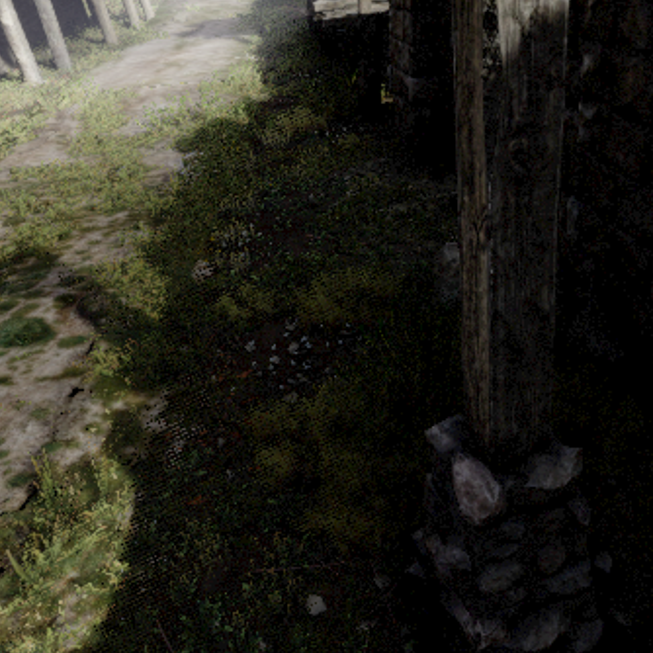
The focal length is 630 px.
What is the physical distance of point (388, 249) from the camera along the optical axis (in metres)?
6.83

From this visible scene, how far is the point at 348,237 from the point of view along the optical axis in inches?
277

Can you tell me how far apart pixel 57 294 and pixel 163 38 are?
17.9m

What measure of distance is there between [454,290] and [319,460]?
2.17 meters

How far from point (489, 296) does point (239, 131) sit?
31.6ft

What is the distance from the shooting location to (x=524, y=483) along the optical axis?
272 centimetres

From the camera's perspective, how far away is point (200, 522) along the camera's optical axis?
14.3ft

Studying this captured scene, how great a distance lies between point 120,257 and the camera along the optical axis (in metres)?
7.25

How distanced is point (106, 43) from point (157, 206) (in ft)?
60.0

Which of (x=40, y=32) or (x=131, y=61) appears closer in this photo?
(x=131, y=61)

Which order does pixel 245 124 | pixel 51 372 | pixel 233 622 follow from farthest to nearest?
pixel 245 124, pixel 51 372, pixel 233 622

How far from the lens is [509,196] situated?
2.04m

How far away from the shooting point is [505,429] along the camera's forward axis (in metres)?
2.62

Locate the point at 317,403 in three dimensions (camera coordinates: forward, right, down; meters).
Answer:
(4.83, -0.03, 0.54)

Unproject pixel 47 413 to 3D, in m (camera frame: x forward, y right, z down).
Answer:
(5.22, -2.03, 0.59)

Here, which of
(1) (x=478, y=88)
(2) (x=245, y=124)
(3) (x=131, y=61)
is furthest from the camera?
(3) (x=131, y=61)

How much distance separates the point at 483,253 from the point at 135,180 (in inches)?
316

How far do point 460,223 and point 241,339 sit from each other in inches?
151

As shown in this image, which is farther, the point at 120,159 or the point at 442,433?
the point at 120,159

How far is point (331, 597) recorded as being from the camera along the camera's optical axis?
151 inches

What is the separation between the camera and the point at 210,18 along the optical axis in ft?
85.3

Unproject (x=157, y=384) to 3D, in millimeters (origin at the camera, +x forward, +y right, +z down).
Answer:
(5437, -1314, 414)

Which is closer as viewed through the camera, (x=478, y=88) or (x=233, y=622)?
(x=478, y=88)
